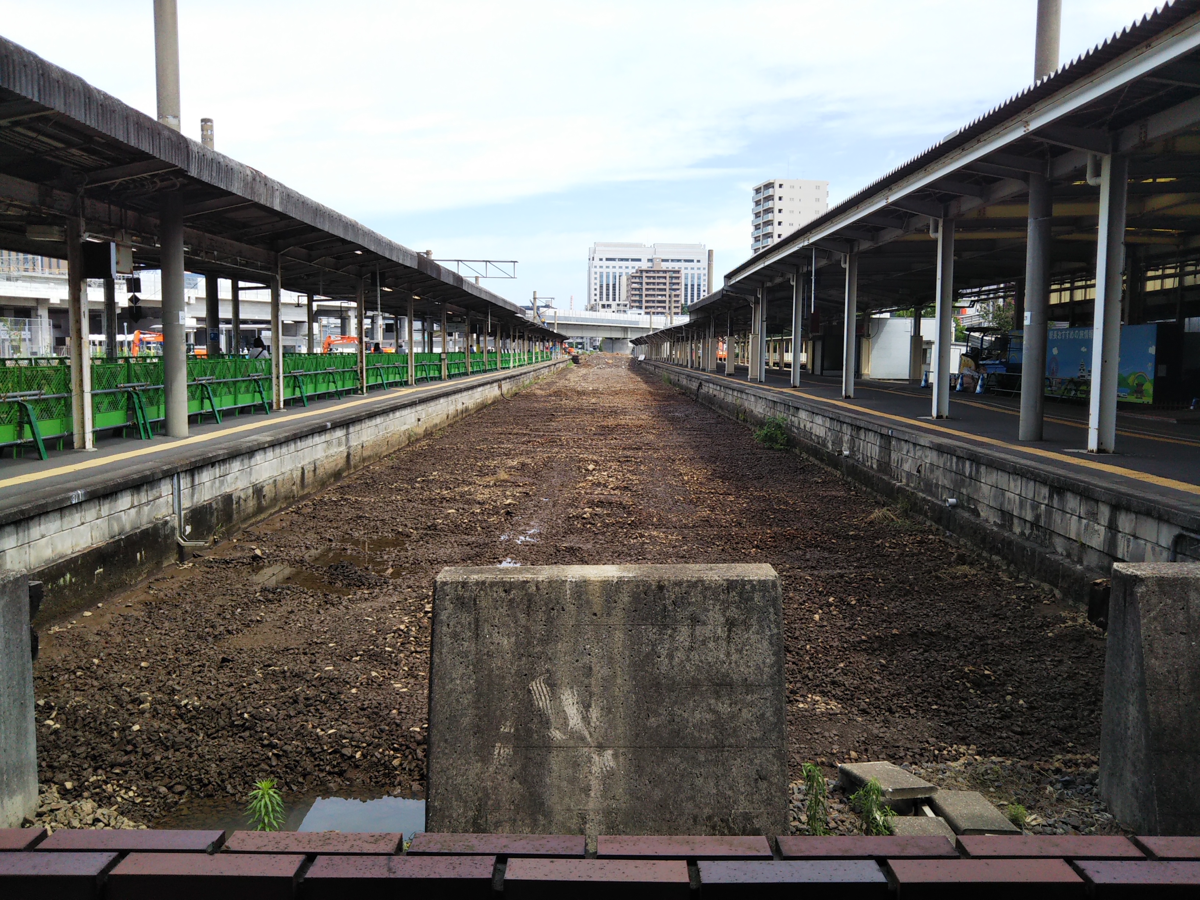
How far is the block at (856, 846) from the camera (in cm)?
127.3
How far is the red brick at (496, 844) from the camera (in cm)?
127.1
